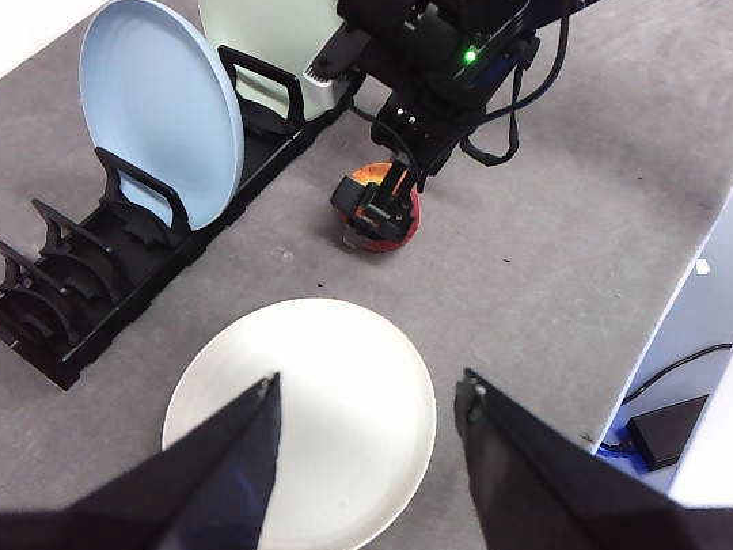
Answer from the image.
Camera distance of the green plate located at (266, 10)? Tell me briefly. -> Close to 61.1 cm.
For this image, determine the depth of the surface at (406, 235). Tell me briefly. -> Looks like 54.4 cm.
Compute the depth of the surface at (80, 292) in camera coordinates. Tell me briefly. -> Around 55.0 cm.
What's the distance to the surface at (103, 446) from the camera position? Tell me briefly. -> Somewhere near 48.9 cm.
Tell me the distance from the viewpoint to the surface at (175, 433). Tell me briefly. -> Close to 46.6 cm.
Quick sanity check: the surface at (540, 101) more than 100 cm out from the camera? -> Nope.
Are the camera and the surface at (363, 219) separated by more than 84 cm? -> Nope.
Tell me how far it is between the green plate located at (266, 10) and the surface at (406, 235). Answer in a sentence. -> My estimate is 27.3 cm.
